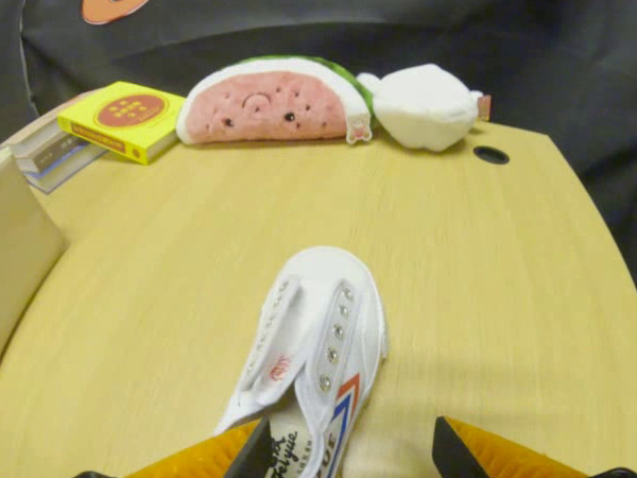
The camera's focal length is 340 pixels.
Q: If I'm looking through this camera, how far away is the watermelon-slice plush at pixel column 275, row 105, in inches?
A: Depth: 17.4 in.
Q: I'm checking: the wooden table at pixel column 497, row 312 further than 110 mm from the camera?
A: Yes.
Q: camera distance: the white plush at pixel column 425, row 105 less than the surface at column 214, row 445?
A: No.
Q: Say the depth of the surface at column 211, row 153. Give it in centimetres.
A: 49.6 cm, roughly.
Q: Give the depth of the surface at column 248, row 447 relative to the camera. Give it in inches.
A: About 4.2 in from the camera.
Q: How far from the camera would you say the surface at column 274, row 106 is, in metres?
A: 0.443 m, roughly.
